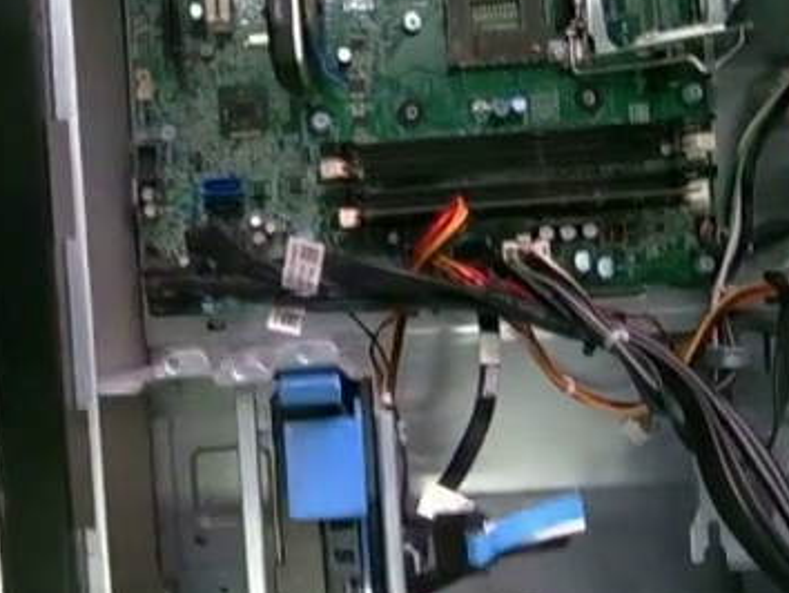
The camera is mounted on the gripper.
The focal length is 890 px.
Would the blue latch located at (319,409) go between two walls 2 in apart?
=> Yes
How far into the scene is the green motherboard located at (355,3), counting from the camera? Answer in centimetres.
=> Roughly 37.8 cm
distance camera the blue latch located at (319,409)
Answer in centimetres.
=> Roughly 24.3 cm
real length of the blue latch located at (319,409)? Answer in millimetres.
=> Roughly 41 mm
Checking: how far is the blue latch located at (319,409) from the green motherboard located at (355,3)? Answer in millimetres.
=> Roughly 209 mm
